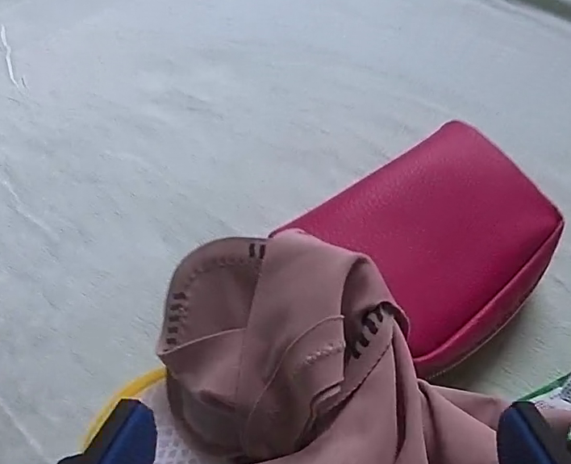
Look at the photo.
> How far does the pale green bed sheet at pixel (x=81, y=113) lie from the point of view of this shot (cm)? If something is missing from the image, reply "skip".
26.3 centimetres
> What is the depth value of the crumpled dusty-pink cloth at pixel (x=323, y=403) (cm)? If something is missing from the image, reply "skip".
10.1 centimetres
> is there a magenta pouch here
Yep
